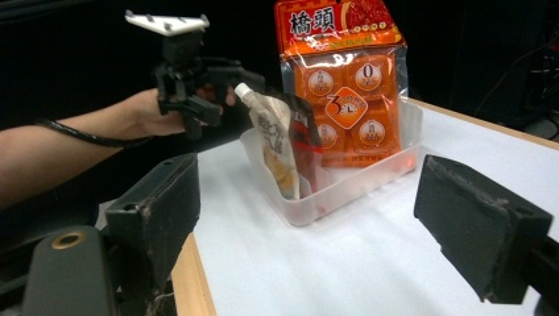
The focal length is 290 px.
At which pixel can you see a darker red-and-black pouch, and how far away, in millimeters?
(305, 149), 343 millimeters

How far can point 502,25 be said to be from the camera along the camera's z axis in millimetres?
1240

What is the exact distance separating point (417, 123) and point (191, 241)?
35.5cm

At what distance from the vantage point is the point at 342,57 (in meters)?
0.416

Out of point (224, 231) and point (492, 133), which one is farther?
point (492, 133)

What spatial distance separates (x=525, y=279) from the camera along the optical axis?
0.209 feet

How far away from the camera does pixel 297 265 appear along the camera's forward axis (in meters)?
0.320

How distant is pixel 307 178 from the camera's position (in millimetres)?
362

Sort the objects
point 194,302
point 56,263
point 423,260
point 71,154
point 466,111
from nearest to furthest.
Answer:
1. point 56,263
2. point 423,260
3. point 194,302
4. point 71,154
5. point 466,111

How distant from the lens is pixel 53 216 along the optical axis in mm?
426

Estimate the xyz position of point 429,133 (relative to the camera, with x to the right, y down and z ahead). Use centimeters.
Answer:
(26.3, -4.2, 49.9)

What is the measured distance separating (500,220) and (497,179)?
1.286 feet

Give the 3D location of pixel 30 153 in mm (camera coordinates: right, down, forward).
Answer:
(-334, -6, 383)

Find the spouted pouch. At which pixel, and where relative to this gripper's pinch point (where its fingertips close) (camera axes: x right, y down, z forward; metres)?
(274,141), offset (-0.014, -0.026, 0.231)

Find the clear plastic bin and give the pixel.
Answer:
(359,188)

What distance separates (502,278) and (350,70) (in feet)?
1.261

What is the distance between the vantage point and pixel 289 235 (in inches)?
14.19

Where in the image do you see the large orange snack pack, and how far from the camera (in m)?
[346,84], 0.417 m

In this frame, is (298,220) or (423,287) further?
(298,220)

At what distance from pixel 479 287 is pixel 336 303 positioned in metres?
0.231

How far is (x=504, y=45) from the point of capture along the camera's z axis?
1.265 metres
